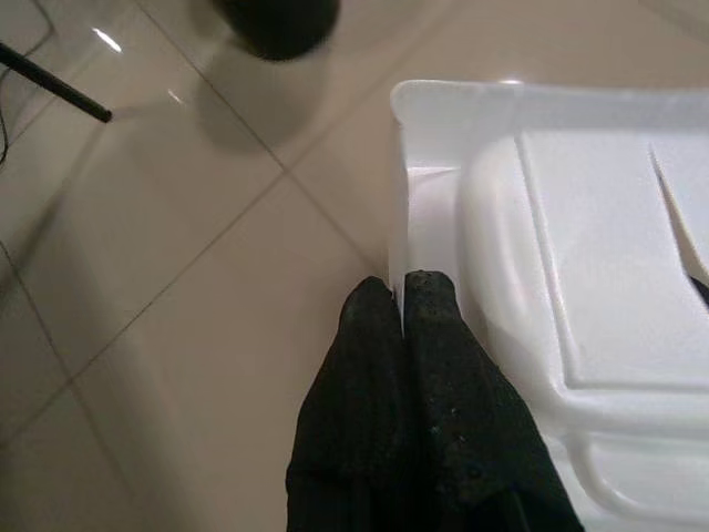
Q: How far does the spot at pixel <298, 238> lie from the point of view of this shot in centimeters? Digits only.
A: 83.4
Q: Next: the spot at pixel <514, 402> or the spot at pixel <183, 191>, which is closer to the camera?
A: spot at pixel <514, 402>
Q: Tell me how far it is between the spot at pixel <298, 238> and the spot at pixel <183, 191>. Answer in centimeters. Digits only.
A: 28.1
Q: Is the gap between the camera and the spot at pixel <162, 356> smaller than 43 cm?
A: no
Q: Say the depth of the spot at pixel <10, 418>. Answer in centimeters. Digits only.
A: 93.6
